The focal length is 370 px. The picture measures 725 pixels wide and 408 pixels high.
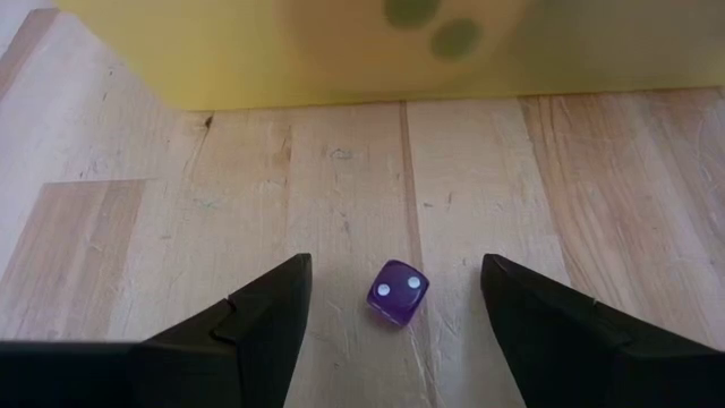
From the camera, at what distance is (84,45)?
0.549ft

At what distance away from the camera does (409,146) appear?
13.5cm

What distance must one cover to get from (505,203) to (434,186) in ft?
0.079

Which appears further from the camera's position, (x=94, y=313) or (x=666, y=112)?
(x=666, y=112)

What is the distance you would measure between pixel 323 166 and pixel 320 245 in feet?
0.099

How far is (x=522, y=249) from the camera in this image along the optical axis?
0.115 metres

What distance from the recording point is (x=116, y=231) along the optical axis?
0.123 metres

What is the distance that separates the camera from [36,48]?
168mm

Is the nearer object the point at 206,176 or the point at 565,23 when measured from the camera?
the point at 565,23

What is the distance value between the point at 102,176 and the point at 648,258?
0.186 m

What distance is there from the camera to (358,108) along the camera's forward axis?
0.472ft

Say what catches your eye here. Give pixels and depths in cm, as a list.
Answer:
- tray wall (341, 51): 11.9 cm
- small purple die (397, 290): 9.8 cm

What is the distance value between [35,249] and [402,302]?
4.81 inches

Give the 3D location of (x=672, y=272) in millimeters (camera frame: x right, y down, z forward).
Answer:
(93, 20, 110)

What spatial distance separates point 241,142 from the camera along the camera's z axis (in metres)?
0.138

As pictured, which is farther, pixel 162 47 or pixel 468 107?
pixel 468 107

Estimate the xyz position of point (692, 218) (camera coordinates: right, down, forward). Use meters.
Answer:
(0.106, 0.004, 0.118)

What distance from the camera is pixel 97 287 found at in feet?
0.377
